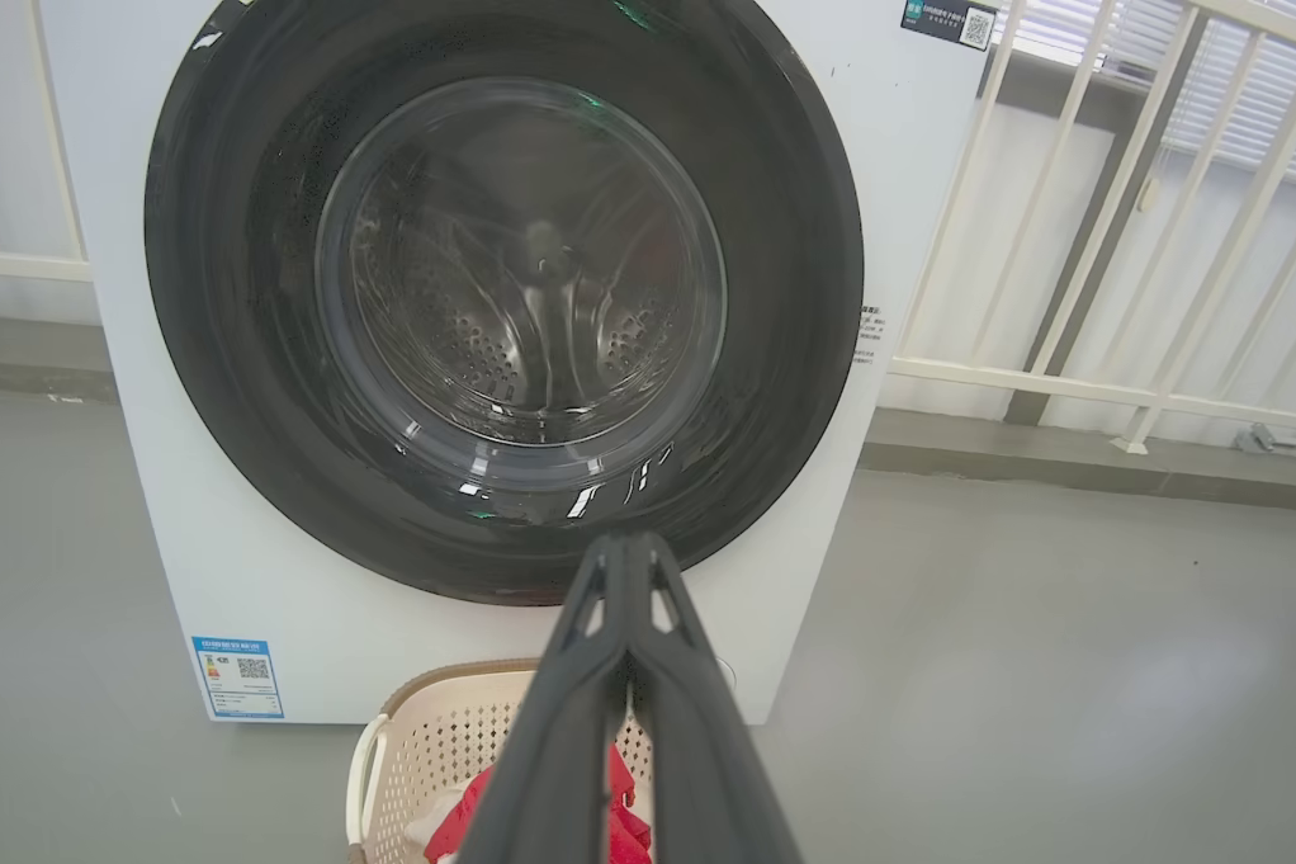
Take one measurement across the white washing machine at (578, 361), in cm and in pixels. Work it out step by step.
Real span ≈ 58.2 cm
Edges: (113, 361), (887, 361)
Span in the image = 887 - 113 = 774 px
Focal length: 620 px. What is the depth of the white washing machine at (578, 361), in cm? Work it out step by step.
Depth = focal length * real span / span in the image = 620 * 58.2 / 774 = 46.6 cm
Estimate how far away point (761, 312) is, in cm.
44.6
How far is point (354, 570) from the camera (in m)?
0.53
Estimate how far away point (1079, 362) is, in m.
1.56
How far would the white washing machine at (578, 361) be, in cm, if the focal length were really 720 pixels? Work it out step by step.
Depth = focal length * real span / span in the image = 720 * 58.2 / 774 = 54.1 cm
